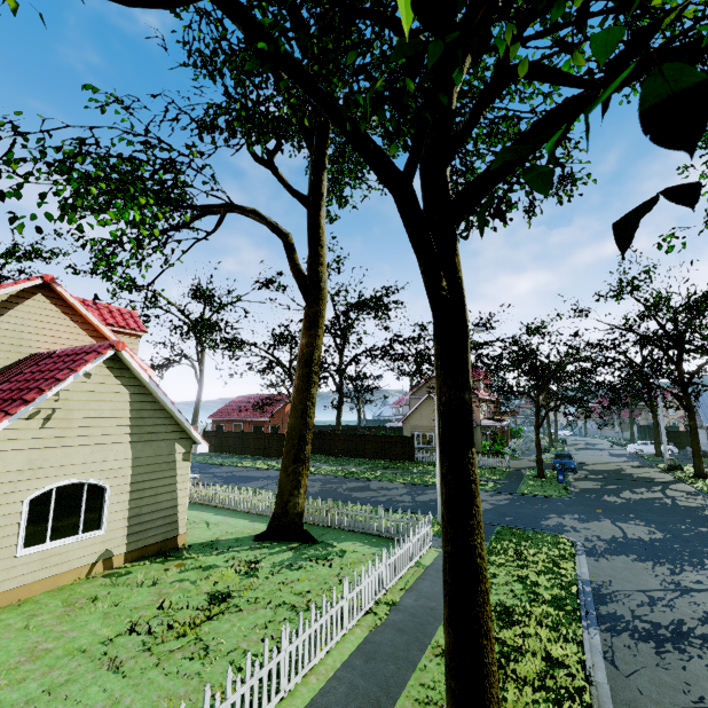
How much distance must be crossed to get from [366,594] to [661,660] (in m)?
5.95

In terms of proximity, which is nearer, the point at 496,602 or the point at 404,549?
the point at 496,602

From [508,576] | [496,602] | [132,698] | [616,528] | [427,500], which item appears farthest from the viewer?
[427,500]

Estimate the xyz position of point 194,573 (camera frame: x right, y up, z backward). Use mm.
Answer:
(-4512, -6212, -10447)

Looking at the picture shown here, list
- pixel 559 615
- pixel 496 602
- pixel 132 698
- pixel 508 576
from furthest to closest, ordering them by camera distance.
pixel 508 576 > pixel 496 602 > pixel 559 615 > pixel 132 698

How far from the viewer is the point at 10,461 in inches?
355

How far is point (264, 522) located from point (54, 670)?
9164 millimetres

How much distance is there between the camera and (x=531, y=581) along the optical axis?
10292 mm

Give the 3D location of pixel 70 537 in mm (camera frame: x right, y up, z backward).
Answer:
(-7617, -4948, -9974)

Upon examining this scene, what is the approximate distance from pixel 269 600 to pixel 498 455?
2605cm

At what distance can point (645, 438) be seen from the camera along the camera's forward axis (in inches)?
2221

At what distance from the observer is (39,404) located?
31.5 feet

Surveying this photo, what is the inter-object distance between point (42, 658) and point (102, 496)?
440 centimetres

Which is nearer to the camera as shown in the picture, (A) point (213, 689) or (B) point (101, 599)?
(A) point (213, 689)

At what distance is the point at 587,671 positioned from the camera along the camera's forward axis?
6754 millimetres

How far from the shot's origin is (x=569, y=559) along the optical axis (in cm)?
1186

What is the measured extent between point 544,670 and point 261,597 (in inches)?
248

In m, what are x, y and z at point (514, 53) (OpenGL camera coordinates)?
(1.38, 2.58, -3.12)

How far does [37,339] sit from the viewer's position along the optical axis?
13710 millimetres

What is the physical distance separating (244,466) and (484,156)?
29017mm

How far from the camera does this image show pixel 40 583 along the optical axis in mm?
9353

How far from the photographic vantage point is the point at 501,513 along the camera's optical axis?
17374 mm

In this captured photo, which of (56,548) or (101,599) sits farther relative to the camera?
(56,548)
